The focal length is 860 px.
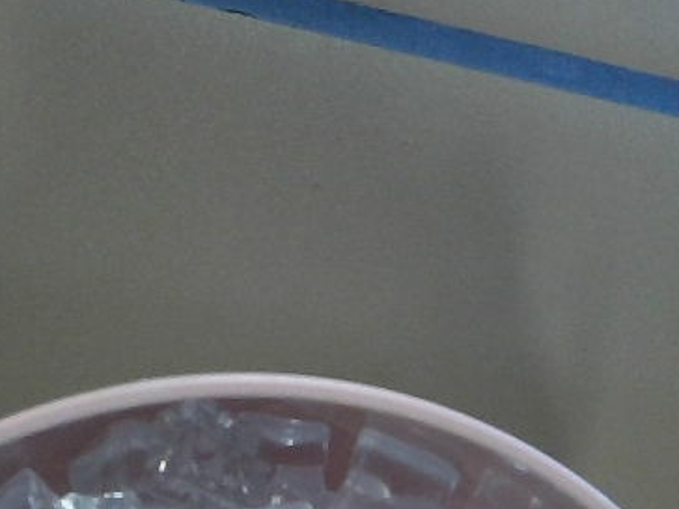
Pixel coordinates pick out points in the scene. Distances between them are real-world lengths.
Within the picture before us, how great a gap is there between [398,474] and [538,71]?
0.396 ft

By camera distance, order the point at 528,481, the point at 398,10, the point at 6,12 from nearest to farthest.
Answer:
the point at 528,481 < the point at 6,12 < the point at 398,10

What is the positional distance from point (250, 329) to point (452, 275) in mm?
58

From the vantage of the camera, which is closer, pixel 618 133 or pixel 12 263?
pixel 12 263

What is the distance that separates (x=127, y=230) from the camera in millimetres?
225

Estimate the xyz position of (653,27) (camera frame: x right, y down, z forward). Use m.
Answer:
(0.088, -0.064, 0.252)

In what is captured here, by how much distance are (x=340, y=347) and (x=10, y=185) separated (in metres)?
0.10

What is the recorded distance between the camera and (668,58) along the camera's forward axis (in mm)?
253

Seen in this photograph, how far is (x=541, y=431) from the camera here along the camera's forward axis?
0.25m

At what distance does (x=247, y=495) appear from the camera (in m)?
0.19

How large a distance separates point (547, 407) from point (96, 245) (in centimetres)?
13.4

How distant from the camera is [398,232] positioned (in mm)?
239

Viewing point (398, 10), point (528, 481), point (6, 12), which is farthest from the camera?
point (398, 10)

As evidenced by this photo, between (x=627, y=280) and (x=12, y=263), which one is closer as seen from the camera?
(x=12, y=263)

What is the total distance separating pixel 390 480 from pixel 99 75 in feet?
0.41

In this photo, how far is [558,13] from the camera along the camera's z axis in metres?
0.25

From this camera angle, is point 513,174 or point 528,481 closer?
point 528,481

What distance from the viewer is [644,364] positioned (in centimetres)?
25.6

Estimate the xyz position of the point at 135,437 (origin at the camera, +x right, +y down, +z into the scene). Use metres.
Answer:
(-0.044, 0.040, 0.185)

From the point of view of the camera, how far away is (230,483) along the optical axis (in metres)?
0.18

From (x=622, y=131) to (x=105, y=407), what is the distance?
177mm

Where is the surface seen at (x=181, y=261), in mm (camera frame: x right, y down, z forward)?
(-42, 2, 228)

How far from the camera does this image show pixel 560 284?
250mm
